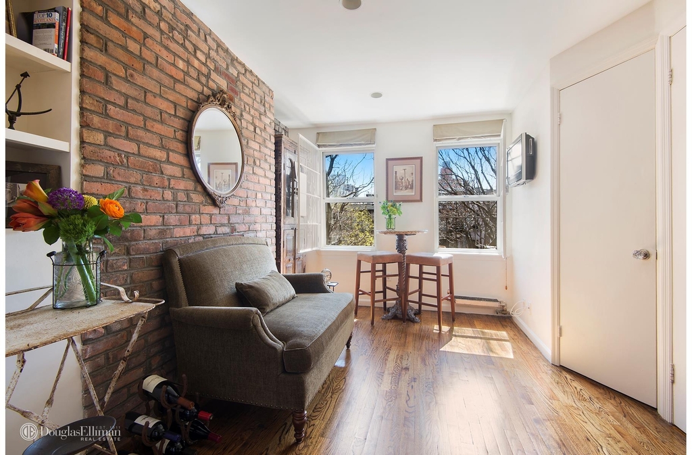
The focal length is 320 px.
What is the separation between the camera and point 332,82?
10.2 feet

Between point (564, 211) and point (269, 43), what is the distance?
2.65 m

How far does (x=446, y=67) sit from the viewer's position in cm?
280

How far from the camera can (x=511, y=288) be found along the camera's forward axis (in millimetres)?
3857

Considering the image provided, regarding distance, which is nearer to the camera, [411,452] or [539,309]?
[411,452]

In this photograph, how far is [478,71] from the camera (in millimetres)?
2879

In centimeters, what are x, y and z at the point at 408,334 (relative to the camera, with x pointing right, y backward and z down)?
(64, -323, 109)

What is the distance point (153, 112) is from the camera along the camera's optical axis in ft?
6.02

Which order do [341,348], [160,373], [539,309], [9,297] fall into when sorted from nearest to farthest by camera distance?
[9,297] < [160,373] < [341,348] < [539,309]

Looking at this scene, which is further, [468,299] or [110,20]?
[468,299]

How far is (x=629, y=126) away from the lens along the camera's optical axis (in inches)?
80.6

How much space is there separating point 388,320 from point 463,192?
1.97 meters

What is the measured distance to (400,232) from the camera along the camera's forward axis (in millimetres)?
3592

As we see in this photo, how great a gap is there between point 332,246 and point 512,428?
3220 millimetres

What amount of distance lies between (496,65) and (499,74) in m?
0.19

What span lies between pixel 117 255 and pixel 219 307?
577mm

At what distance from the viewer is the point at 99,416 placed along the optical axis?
1219mm

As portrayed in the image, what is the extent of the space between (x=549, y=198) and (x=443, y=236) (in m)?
1.76

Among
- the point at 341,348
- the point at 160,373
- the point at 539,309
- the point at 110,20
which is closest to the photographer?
the point at 110,20

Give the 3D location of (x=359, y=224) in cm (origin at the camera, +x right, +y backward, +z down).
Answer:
(20, -455, -5)

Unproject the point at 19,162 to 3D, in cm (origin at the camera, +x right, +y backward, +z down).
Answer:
(-129, -124, -26)

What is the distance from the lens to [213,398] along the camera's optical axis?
181 centimetres

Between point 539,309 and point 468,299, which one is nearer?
point 539,309
